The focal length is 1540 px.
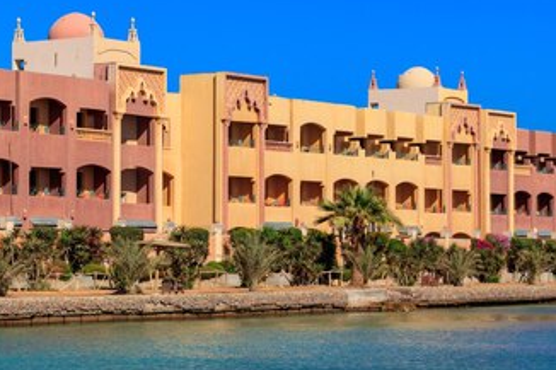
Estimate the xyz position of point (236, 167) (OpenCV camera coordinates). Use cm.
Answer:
(-202, -83, 7491)

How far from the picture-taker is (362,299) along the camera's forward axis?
6175cm

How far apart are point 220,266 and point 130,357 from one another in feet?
98.4

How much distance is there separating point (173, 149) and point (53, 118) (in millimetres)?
7980

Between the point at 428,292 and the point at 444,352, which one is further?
the point at 428,292

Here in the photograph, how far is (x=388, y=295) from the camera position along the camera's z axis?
62603mm

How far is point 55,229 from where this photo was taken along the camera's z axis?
62680 millimetres

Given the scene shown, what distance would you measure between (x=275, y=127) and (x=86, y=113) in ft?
40.2

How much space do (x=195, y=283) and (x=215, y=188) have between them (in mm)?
13142

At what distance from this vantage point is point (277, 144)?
77.3 metres

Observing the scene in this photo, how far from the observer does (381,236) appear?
68713 mm

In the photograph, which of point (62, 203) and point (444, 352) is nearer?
point (444, 352)

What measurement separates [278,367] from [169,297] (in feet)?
66.3

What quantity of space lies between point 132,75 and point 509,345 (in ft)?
106

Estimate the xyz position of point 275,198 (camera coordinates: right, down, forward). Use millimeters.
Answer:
(-127, 695, 78490)

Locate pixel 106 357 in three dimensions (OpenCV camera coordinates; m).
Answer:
(-4.12, 4.15, 37.31)

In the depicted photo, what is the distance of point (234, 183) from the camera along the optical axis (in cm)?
7635

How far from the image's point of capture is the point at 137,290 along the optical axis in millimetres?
56641

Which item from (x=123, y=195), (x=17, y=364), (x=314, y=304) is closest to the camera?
(x=17, y=364)

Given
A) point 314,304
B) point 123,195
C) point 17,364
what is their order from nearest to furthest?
point 17,364
point 314,304
point 123,195

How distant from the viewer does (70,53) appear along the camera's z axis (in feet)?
238

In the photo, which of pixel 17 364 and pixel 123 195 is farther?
pixel 123 195

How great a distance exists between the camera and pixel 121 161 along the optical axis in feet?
230
